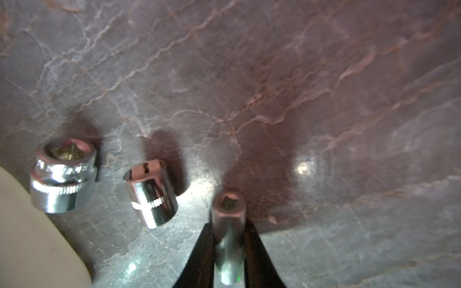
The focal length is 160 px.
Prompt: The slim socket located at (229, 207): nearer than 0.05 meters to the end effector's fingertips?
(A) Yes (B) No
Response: (A)

